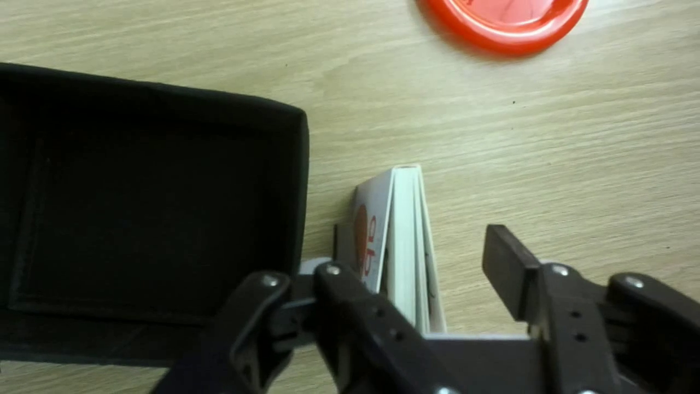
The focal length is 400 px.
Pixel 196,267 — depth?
26.3cm.
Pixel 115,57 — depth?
26.5cm.
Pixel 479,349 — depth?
9.2cm.
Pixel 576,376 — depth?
7.3cm.
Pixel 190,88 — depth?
20.3cm.
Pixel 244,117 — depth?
23.2cm.
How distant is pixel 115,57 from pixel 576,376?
30.2cm.
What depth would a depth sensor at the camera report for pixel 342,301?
10.2cm.
